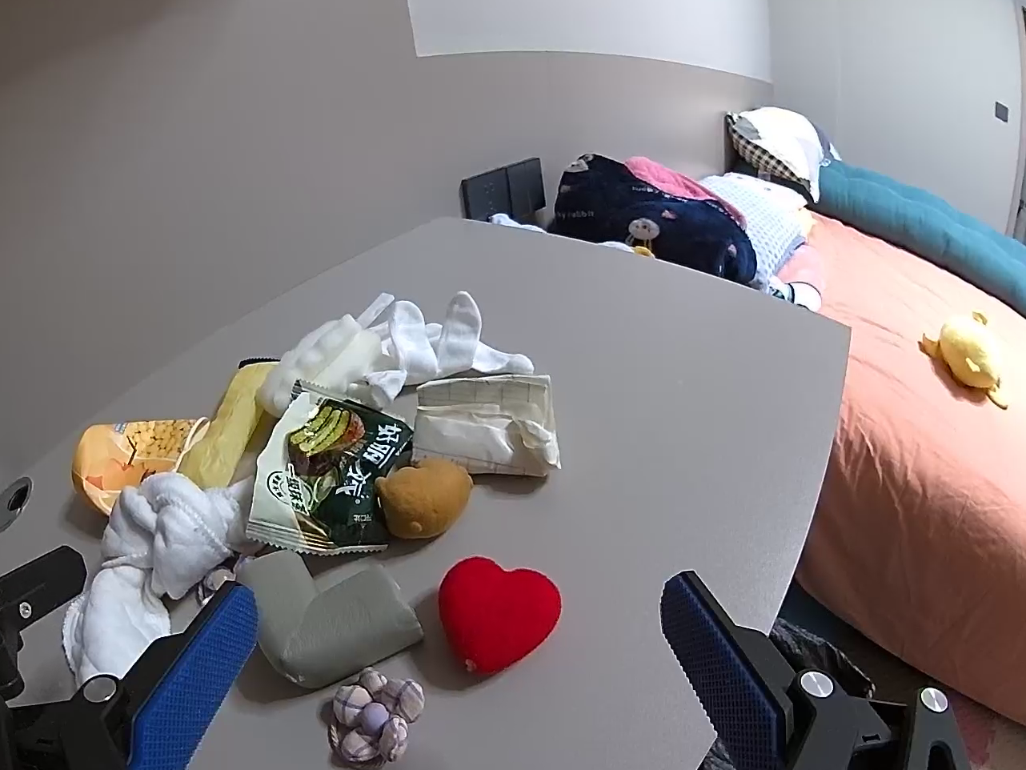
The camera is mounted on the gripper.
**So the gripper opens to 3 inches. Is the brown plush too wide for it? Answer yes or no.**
No.

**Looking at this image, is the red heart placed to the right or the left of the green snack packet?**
right

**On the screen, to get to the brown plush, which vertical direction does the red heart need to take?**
up

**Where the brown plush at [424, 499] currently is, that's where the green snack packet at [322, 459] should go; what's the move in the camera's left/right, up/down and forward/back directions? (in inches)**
2.1 right, 0.6 down, 1.1 back

